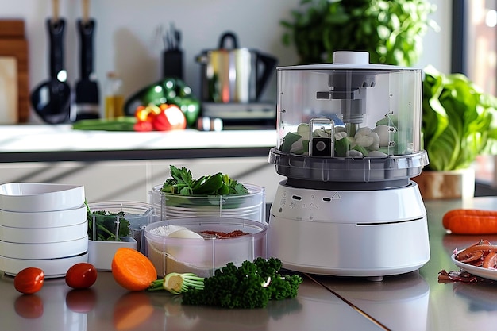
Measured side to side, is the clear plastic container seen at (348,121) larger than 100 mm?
Yes
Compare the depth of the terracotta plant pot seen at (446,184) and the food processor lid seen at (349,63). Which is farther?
The terracotta plant pot
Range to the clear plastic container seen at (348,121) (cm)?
147.2 cm
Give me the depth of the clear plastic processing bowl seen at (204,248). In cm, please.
141.5 cm
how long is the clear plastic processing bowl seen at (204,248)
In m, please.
0.142 m
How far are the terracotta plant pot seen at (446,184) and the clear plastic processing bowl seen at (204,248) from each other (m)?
0.884 m
